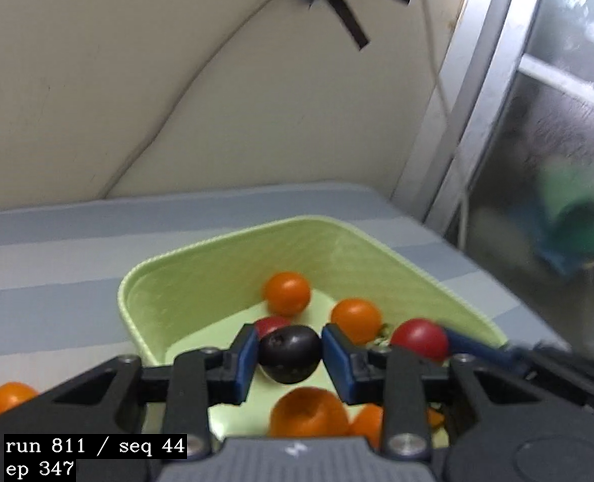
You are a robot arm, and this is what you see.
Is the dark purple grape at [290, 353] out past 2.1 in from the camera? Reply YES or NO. YES.
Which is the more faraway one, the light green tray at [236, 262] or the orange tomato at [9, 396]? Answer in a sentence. Checking the light green tray at [236, 262] against the orange tomato at [9, 396], the farther from the camera turns out to be the light green tray.
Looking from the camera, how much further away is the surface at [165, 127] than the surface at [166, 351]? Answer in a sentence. The extra depth of the surface at [165, 127] over the surface at [166, 351] is 5.5 in.
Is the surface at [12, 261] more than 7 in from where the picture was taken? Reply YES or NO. YES.
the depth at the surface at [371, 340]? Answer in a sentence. The surface at [371, 340] lies at roughly 9.0 in from the camera.
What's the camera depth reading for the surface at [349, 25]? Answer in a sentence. The distance from the camera to the surface at [349, 25] is 14.4 in.
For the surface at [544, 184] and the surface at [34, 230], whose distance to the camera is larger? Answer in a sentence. Between the surface at [544, 184] and the surface at [34, 230], the more distant from the lens is the surface at [544, 184].
